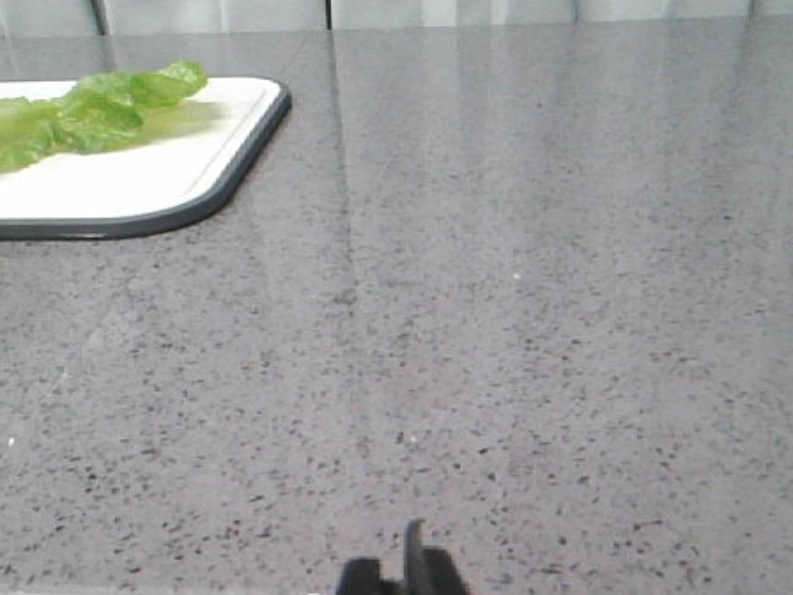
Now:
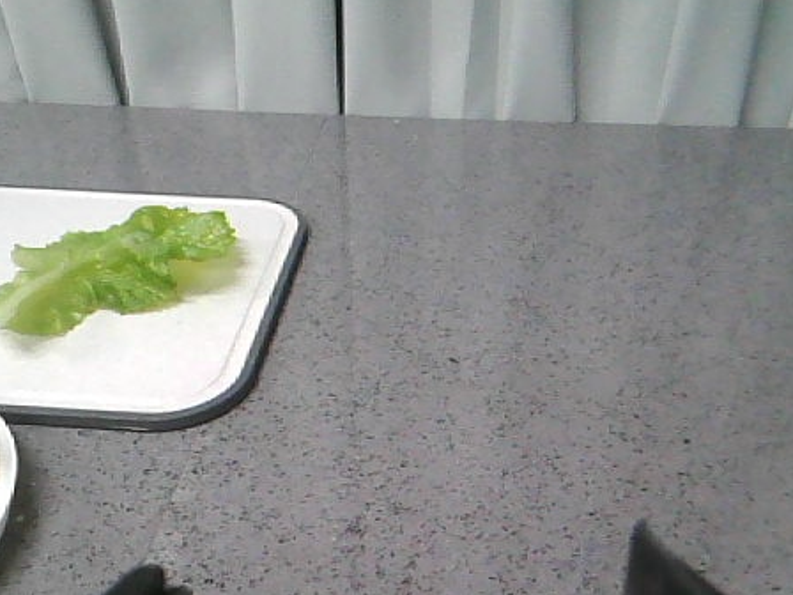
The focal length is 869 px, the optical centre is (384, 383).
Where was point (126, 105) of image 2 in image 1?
[105, 35]
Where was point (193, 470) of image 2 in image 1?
[154, 264]
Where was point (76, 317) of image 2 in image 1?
[33, 157]
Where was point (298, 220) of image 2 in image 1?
[280, 87]
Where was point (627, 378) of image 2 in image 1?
[652, 178]
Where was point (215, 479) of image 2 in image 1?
[178, 270]
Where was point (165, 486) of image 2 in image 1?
[120, 277]
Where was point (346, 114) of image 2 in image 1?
[333, 29]
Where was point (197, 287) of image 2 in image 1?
[167, 134]
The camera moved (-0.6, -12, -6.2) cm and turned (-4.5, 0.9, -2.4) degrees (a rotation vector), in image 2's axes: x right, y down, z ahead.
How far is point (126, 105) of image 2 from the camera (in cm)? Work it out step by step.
Same point in image 1: (105, 35)
Lens distortion: small
With the camera's turn undone = (105, 35) rotated by (4.5, -0.9, 2.4) degrees = (96, -61)
Disparity in y = -61 − 105 = -166 px
Pixels from centre = -61 − 383 = -444 px
Depth = (focal length × move down − pixels from centre × move ahead) / disparity = (869 × (-12) − (-444) × (-6.2)) / (-166) = (-10428 − 2752.8) / (-166) = -13180.8 / (-166) = 79.4 cm
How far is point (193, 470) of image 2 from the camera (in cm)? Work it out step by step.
Same point in image 1: (154, 264)
Lens distortion: small
With the camera's turn undone = (154, 264) rotated by (4.5, -0.9, 2.4) degrees = (143, 183)
Disparity in y = 183 − 470 = -287 px
Pixels from centre = 183 − 383 = -200 px
Depth = (focal length × move down − pixels from centre × move ahead) / disparity = (869 × (-12) − (-200) × (-6.2)) / (-287) = (-10428 − 1240) / (-287) = -11668 / (-287) = 40.7 cm
